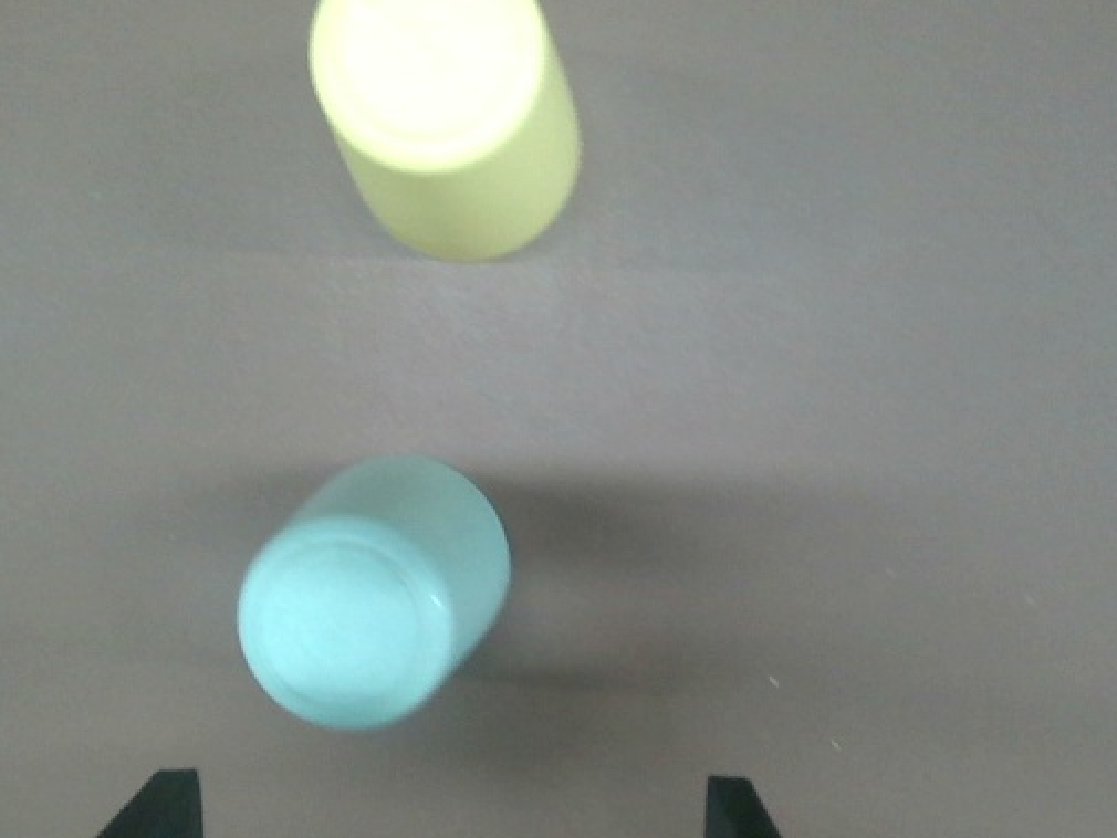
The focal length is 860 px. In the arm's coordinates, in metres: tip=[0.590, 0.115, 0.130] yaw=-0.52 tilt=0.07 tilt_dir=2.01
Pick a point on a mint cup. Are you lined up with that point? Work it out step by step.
Mint cup: at (374, 595)
Where the gripper would land: (505, 625)
Gap right in the image ≈ -0.027 m
Gap up in the image ≈ 0.029 m
Image right, in the arm's axes = (cos(yaw), sin(yaw)) = (cos(-0.52), sin(-0.52)) = (0.868, -0.497)
Image up, in the arm's axes = (-sin(yaw), cos(yaw)) = (0.497, 0.868)
Move = gap right · image right + gap up · image up = -0.027 · (0.868, -0.497) + 0.029 · (0.497, 0.868) = (-0.009, 0.039) m
New position = tip + move = (0.590, 0.115) + (-0.009, 0.039) = (0.581, 0.154) m
Length of the move = √((-0.009)² + 0.039²) = 0.040 m
Lined up (within 0.02 m)? 0.040 ≥ 0.02, so no
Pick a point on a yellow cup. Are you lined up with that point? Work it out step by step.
Yellow cup: at (441, 96)
Where the gripper would land: (505, 625)
Gap right in the image ≈ -0.007 m
Gap up in the image ≈ 0.148 m
Image right, in the arm's axes = (cos(yaw), sin(yaw)) = (cos(-0.52), sin(-0.52)) = (0.868, -0.497)
Image up, in the arm's axes = (-sin(yaw), cos(yaw)) = (0.497, 0.868)
Move = gap right · image right + gap up · image up = -0.007 · (0.868, -0.497) + 0.148 · (0.497, 0.868) = (0.067, 0.132) m
New position = tip + move = (0.590, 0.115) + (0.067, 0.132) = (0.657, 0.247) m
Length of the move = √(0.067² + 0.132²) = 0.148 m
Lined up (within 0.02 m)? 0.148 ≥ 0.02, so no
